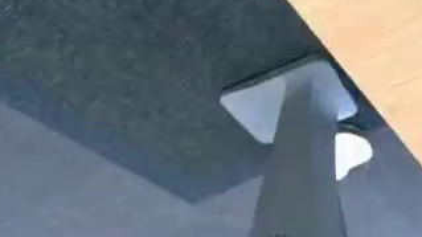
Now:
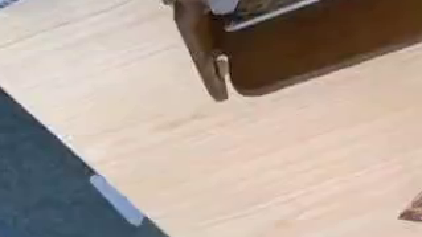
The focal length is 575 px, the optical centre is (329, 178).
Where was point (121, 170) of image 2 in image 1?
[332, 24]
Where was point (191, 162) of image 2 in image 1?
[396, 9]
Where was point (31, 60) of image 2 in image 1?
out of view
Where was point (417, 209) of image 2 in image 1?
out of view
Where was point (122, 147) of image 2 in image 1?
out of view
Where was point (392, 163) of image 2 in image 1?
out of view
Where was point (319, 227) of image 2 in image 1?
out of view
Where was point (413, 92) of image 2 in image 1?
out of view
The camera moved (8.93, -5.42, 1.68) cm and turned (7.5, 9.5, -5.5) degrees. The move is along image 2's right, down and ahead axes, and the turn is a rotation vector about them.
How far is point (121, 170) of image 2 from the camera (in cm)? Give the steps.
In image 1: (332, 24)
Lens distortion: small
Corrected for the turn = (332, 24) rotated by (-7.5, -9.5, 5.5) degrees = (248, 98)
Parallax in x = 248 - 121 = 127 px
Pixels from centre = 248 - 329 = -81 px
Depth = (focal length · move right - pixels from centre · move ahead) / parallax = (575 · 8.93 - (-81) · 1.68) / 127 = (5134.75 - (-136.08)) / 127 = 5270.83 / 127 = 41.5 cm
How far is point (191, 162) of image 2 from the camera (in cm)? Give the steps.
In image 1: (396, 9)
Lens distortion: small
Corrected for the turn = (396, 9) rotated by (-7.5, -9.5, 5.5) degrees = (312, 92)
Parallax in x = 312 - 191 = 121 px
Pixels from centre = 312 - 329 = -17 px
Depth = (focal length · move right - pixels from centre · move ahead) / parallax = (575 · 8.93 - (-17) · 1.68) / 121 = (5134.75 - (-28.56)) / 121 = 5163.31 / 121 = 42.7 cm
